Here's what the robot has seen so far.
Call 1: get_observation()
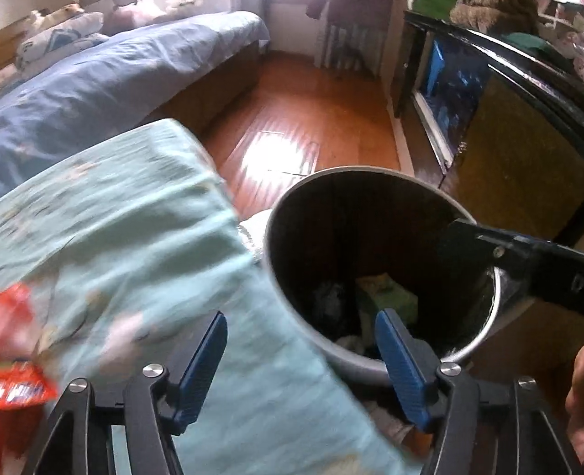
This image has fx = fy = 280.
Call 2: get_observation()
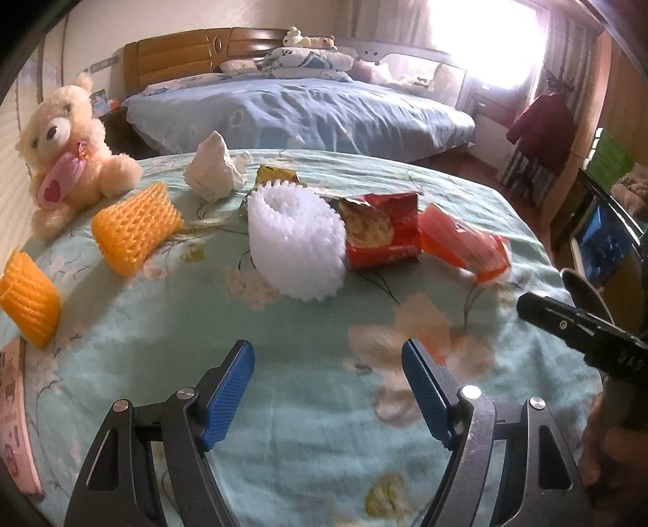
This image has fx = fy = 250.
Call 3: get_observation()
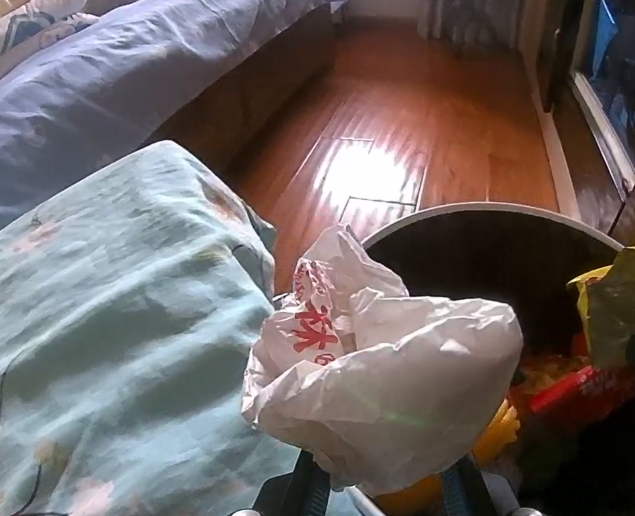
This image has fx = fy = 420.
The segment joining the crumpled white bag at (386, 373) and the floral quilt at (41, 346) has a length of seven inches.
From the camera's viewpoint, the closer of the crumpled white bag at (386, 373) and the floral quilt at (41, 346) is the crumpled white bag.
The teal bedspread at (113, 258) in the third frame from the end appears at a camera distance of seven inches.
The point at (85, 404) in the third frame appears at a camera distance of six inches.
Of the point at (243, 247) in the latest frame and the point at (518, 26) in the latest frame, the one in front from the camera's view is the point at (243, 247) in the latest frame.
